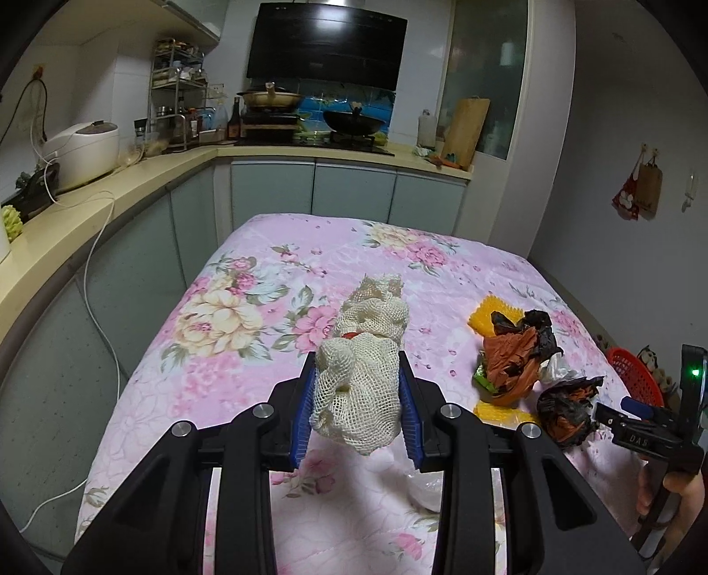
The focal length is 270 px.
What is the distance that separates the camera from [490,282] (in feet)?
1.470

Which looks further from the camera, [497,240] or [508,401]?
[497,240]

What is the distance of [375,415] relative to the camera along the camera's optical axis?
0.307 feet

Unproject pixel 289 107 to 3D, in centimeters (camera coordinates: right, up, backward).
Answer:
(-30.7, 89.5, -106.0)

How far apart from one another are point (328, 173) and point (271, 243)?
31.15 inches

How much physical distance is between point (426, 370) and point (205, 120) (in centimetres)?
158.4

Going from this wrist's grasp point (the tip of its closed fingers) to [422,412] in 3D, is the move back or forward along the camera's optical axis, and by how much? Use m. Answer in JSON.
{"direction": "back", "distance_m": 0.053}

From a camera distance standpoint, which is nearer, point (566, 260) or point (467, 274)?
point (467, 274)

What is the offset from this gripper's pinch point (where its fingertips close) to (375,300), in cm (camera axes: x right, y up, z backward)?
(1.1, 3.1, -0.4)

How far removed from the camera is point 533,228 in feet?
3.596

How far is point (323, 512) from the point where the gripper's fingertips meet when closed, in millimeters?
120

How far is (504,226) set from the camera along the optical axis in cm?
107.0

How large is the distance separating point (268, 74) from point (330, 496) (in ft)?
5.582

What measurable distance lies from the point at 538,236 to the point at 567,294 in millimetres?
660

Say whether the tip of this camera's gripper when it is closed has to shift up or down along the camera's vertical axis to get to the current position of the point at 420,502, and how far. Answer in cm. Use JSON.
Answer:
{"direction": "down", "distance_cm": 11.1}

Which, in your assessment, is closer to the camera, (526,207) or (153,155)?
(153,155)

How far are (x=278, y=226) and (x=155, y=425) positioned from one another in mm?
390

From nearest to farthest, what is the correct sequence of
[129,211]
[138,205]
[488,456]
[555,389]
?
[488,456]
[555,389]
[129,211]
[138,205]

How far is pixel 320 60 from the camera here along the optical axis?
1.086 metres

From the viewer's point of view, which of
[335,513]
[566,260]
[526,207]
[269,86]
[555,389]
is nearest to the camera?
[335,513]

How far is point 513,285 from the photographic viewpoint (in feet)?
1.480

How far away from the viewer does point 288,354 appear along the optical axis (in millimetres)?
263

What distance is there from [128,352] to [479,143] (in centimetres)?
156.2

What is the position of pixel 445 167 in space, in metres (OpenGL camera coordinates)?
(0.439, 0.598, -1.146)

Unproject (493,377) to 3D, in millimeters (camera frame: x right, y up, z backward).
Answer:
(134, -80, -227)

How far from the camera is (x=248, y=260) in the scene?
1.250ft

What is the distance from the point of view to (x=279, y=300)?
328 millimetres
